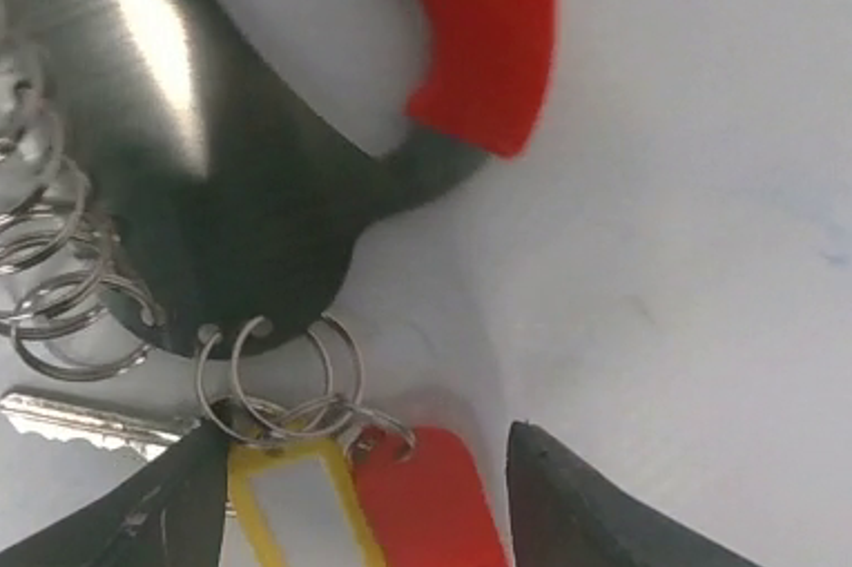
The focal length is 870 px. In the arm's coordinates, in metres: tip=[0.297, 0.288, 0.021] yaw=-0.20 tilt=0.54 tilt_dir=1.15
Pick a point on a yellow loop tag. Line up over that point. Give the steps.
Yellow loop tag: at (293, 498)
Going straight down, the gripper lands at: (361, 432)
Gap right in the picture ≈ -0.012 m
Gap up in the picture ≈ -0.010 m
Picture right, in the arm's axes = (cos(yaw), sin(yaw)) = (cos(-0.20), sin(-0.20)) = (0.980, -0.199)
Picture up, in the arm's axes = (-sin(yaw), cos(yaw)) = (0.199, 0.980)
Move = gap right × picture right + gap up × picture up = -0.012 × (0.980, -0.199) + (-0.010) × (0.199, 0.980) = (-0.014, -0.007) m
New position = tip + move = (0.297, 0.288) + (-0.014, -0.007) = (0.283, 0.281) m
Length of the move = √((-0.014)² + (-0.007)²) = 0.016 m
Already lined up (within 0.02 m)? 0.016 < 0.02, so yes
